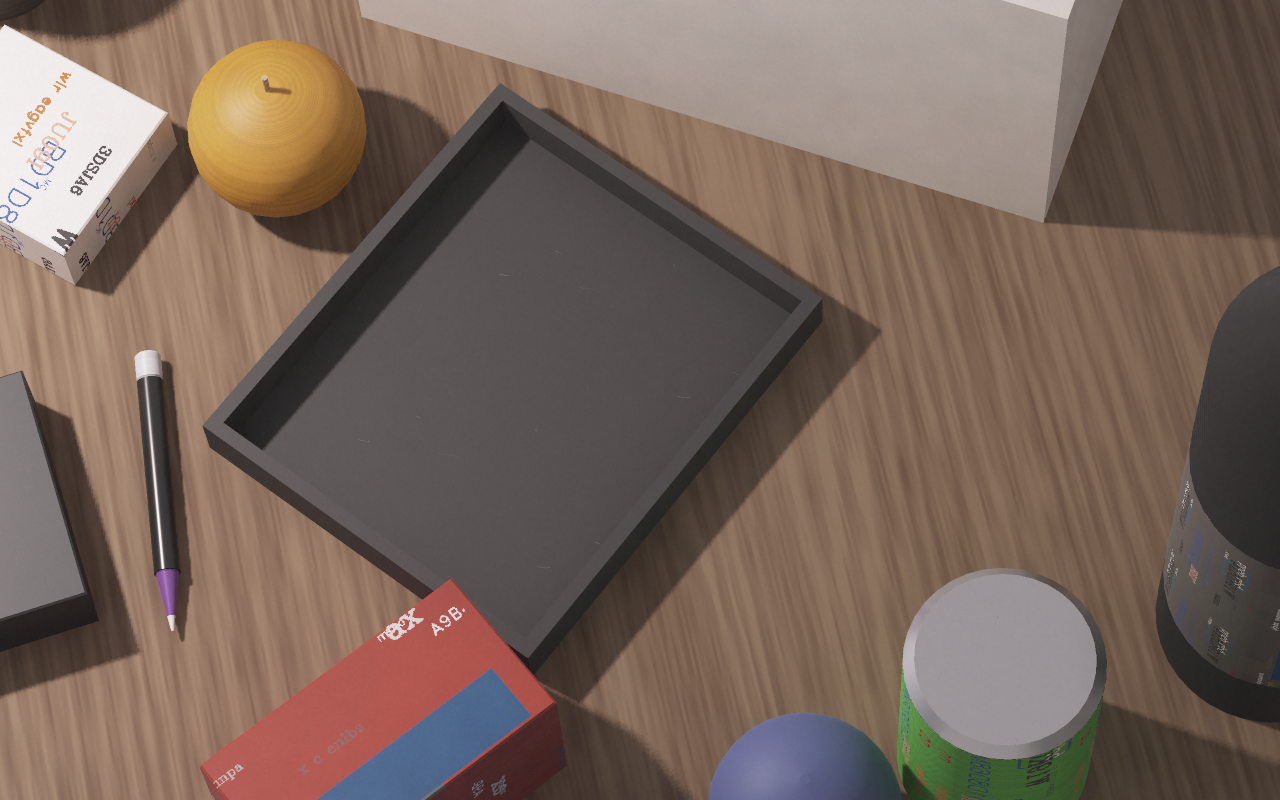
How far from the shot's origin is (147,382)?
5.450 feet

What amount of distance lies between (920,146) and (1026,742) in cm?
29.2

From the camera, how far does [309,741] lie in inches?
60.26

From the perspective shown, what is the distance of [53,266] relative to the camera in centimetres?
168.6

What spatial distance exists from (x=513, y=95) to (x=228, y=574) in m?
0.23

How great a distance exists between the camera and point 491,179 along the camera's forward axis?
5.582 ft

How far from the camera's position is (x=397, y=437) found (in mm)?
1656

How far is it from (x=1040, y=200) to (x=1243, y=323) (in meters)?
0.29

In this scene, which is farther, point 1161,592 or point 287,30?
point 287,30

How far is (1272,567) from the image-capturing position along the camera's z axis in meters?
1.46

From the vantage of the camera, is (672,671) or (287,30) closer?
(672,671)

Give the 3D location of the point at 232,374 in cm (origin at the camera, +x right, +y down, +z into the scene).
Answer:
(-16.5, -1.0, 167.3)

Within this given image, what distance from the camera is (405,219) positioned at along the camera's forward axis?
5.511 feet

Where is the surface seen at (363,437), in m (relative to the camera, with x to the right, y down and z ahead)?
(-0.111, 0.015, 1.656)

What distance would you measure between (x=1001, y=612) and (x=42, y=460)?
391 millimetres

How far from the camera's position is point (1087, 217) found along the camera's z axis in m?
1.69
